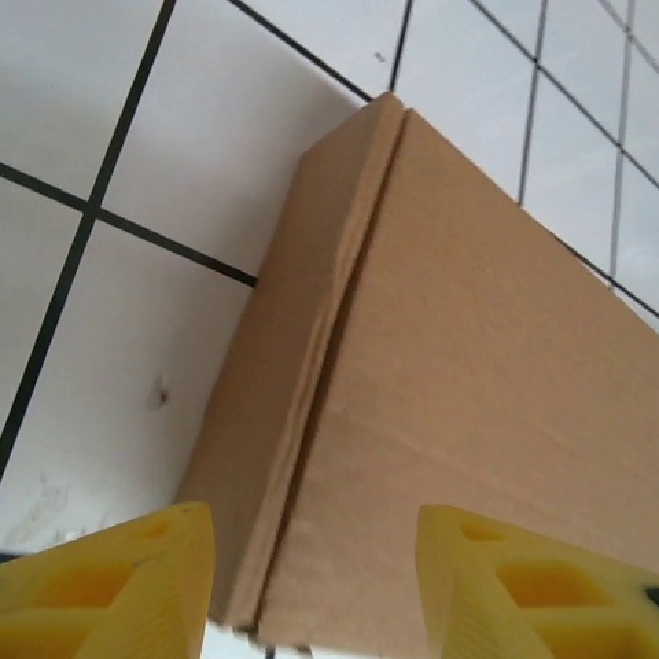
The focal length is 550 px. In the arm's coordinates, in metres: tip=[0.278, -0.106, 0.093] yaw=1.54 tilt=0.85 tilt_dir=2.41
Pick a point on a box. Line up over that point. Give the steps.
Box: pixel (429, 353)
Spot straight below the gripper: (143, 481)
Gap right in the picture ≈ 0.069 m
Gap up in the picture ≈ 0.038 m
Picture right, in the arm's axes = (cos(yaw), sin(yaw)) = (cos(1.54), sin(1.54)) = (0.031, 1.000)
Picture up, in the arm's axes = (-sin(yaw), cos(yaw)) = (-1.000, 0.031)
Move = gap right × picture right + gap up × picture up = 0.069 × (0.031, 1.000) + 0.038 × (-1.000, 0.031) = (-0.036, 0.070) m
Goal = tip + move = (0.278, -0.106) + (-0.036, 0.070) = (0.242, -0.036) m
Distance to move = √((-0.036)² + 0.070²) = 0.079 m
Already lined up (within 0.02 m)? 0.079 ≥ 0.02, so no
